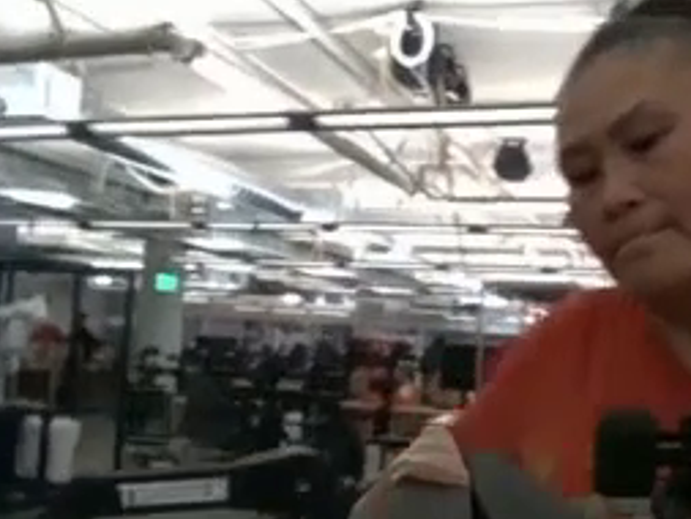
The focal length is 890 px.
Query: How far do you reckon the surface at (x=77, y=247) is from the surface at (x=547, y=405)?
1: 5.25 m
2: 0.61 m
3: 1.25 m
4: 2.56 m
Result: 1: 5.25 m
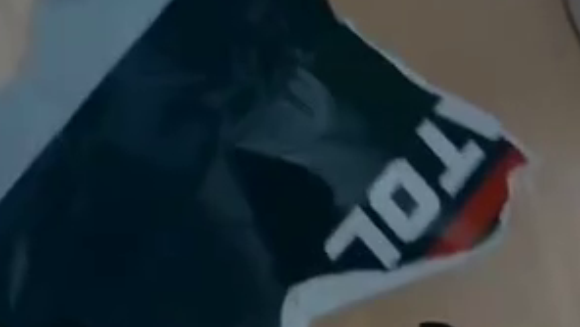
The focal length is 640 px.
Query: How far do you reckon the surface at (x=537, y=222) is from the crumpled black-and-white packet at (x=202, y=237)?
1: 0.09 m
2: 0.06 m
3: 0.04 m
4: 0.13 m
Result: 1: 0.09 m
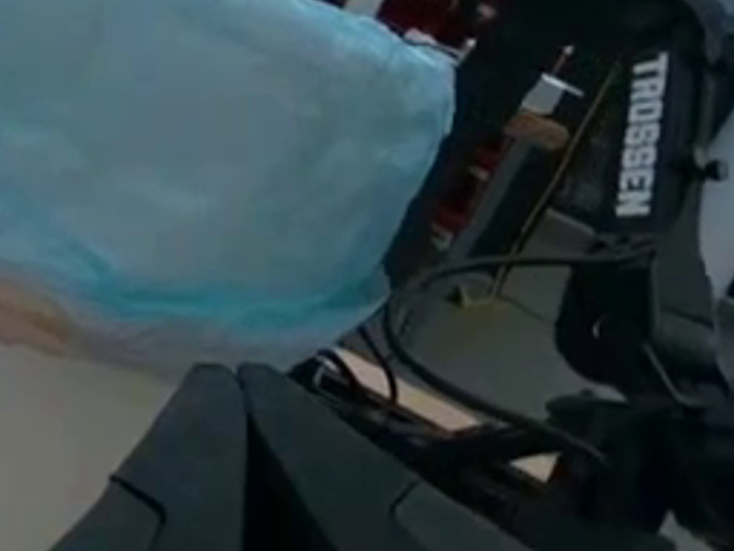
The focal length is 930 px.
Query: How far do you reckon the surface at (x=127, y=363) is from the light-blue bag at (x=156, y=99)?
1: 0.05 m
2: 0.09 m
Result: 2: 0.09 m
